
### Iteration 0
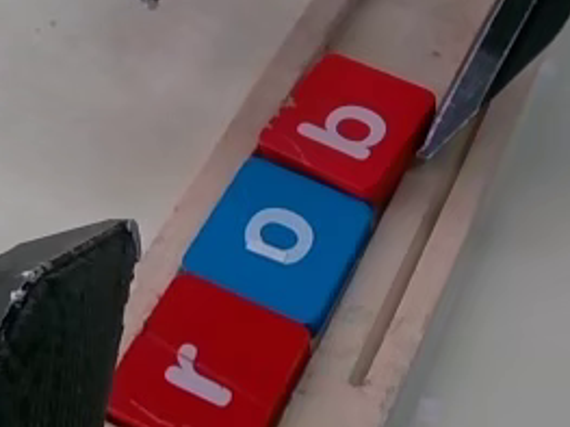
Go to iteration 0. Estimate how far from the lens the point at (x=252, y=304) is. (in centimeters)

about 16.6 centimetres


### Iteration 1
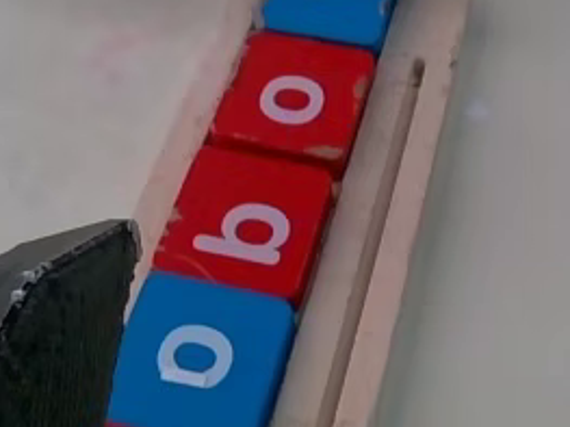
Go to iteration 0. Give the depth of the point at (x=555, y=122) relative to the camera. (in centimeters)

about 20.3 centimetres

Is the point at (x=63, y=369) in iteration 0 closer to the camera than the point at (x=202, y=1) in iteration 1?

yes

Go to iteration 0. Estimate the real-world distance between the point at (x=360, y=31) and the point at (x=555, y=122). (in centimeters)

about 5.3 centimetres

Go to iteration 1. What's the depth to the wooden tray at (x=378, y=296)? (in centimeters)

about 16.9 centimetres

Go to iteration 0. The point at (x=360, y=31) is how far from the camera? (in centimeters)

about 21.4 centimetres

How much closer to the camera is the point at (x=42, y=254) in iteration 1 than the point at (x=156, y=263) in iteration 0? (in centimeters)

9.6 centimetres

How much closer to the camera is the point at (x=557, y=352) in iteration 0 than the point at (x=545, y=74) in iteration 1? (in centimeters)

2.8 centimetres

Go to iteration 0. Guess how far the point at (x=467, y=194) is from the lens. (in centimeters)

about 18.8 centimetres

